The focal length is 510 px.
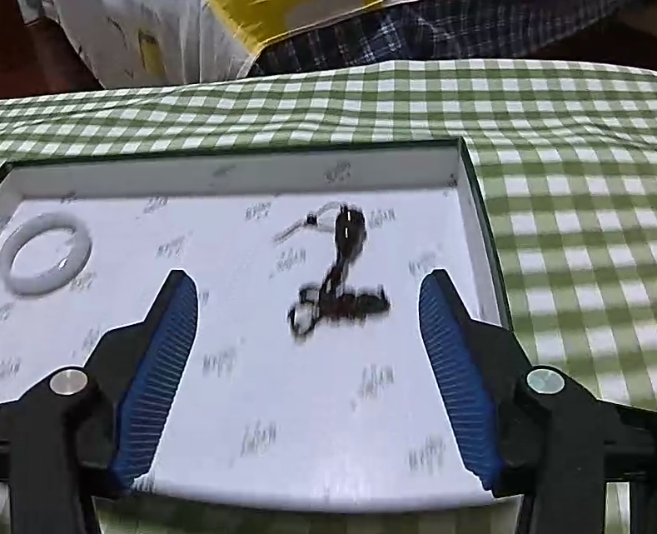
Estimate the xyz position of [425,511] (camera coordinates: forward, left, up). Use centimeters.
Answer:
(19.4, -4.0, -10.3)

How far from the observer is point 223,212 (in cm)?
32.2

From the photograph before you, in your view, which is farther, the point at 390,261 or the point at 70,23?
the point at 70,23

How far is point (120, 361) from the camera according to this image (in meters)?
0.086

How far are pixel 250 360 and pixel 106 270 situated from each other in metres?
0.115

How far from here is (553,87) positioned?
1.378 ft

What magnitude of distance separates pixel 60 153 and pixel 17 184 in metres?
0.065

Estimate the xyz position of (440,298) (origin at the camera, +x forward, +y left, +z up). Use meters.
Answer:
(0.111, -0.024, -0.007)

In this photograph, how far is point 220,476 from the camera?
0.692 ft

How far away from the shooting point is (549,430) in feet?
0.237

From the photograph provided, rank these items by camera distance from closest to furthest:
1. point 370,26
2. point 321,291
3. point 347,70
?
1. point 321,291
2. point 347,70
3. point 370,26

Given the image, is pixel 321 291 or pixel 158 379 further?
pixel 321 291

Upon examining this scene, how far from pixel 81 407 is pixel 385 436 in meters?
0.166

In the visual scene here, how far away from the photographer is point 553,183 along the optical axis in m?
0.307

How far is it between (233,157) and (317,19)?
312 mm

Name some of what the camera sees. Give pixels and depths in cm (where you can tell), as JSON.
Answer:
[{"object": "pale bangle", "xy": [47, 255]}, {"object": "dark beaded pendant cord", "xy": [350, 304]}, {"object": "white shallow box", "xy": [480, 217], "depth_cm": 25.8}]

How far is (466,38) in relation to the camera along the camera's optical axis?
2.274 feet

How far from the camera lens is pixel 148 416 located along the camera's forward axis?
84mm
